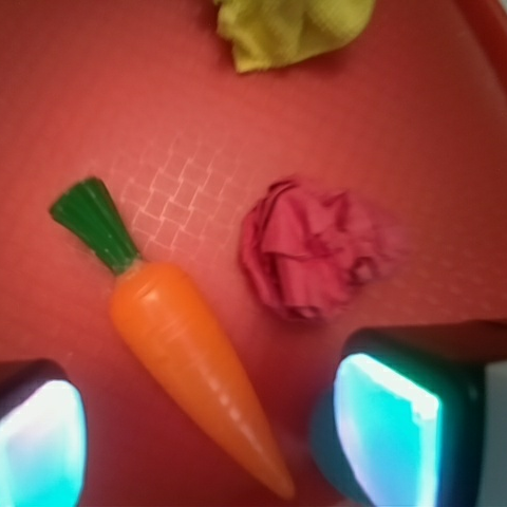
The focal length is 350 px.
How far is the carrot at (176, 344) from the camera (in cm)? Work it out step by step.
True size ≈ 2.7 cm
Edges: (144, 366), (216, 319)
Size in pixels = sqrt((216 - 144)^2 + (366 - 319)^2) = 86 px
Distance from the camera = focal length * true size / size in pixels = 350 * 2.7 / 86 = 11.0 cm
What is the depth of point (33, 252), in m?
0.126
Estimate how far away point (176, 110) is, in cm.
13.5
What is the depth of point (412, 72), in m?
0.146
